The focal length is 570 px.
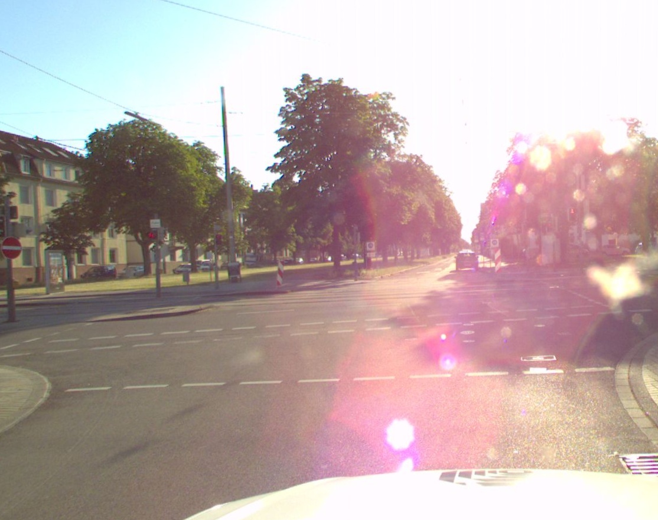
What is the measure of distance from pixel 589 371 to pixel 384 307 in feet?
29.1

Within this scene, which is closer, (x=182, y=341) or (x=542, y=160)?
(x=182, y=341)

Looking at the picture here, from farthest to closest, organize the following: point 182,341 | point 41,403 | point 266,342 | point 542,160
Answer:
point 542,160
point 182,341
point 266,342
point 41,403

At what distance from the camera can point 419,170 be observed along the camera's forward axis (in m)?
51.2

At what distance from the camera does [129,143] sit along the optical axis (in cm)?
6149

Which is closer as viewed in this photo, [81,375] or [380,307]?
[81,375]

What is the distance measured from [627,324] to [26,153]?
74.5 m

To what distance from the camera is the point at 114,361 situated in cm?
1015

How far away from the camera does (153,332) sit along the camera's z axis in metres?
13.8

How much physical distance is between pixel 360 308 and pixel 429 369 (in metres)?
8.13

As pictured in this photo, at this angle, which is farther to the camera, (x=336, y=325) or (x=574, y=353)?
(x=336, y=325)

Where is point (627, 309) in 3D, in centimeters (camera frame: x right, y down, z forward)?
(644, 109, 1127)

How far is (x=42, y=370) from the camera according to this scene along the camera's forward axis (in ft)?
32.3

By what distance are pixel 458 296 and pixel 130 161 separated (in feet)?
186

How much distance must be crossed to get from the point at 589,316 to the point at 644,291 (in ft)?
17.3

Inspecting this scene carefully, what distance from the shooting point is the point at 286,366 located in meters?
8.47

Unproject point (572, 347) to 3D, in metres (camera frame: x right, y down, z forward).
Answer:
(3.71, 1.34, 8.17)

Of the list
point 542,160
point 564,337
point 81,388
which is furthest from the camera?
point 542,160

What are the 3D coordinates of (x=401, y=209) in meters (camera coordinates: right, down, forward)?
(7.37, -4.81, 55.39)

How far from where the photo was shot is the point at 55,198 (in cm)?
7551

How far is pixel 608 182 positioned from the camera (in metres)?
28.9

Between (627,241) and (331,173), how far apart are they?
4861 cm

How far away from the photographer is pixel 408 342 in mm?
9729
